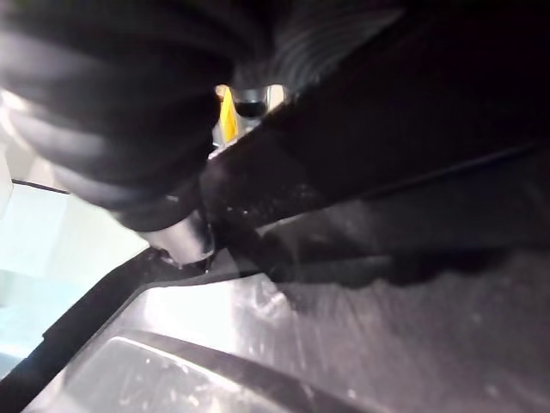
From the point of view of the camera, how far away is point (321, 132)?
0.306ft

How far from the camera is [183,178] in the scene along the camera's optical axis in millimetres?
92

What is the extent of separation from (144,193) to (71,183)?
20mm

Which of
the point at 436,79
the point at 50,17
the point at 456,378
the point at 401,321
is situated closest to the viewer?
the point at 50,17

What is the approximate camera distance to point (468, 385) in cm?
9.2

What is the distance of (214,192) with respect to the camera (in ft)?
0.441

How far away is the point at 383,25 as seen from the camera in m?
0.069

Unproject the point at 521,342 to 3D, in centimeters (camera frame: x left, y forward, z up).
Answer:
(-6.5, 6.7, -3.1)

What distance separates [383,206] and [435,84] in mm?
42

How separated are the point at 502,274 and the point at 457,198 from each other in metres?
0.025

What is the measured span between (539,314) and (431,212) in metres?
0.038

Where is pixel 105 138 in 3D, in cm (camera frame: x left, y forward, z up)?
(3.8, 6.5, 2.0)

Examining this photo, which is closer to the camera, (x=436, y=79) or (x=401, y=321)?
(x=436, y=79)

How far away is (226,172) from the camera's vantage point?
0.401ft

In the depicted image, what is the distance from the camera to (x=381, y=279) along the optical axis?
0.420 feet

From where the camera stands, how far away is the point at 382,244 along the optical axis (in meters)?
0.119

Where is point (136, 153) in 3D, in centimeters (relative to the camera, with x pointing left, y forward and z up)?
(3.4, 7.1, 1.8)

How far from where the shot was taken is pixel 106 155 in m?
0.069

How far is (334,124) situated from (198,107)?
44 mm

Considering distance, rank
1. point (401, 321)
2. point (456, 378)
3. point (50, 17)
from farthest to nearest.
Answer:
1. point (401, 321)
2. point (456, 378)
3. point (50, 17)

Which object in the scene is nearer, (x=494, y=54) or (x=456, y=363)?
(x=494, y=54)

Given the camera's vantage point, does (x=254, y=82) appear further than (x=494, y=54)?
Yes
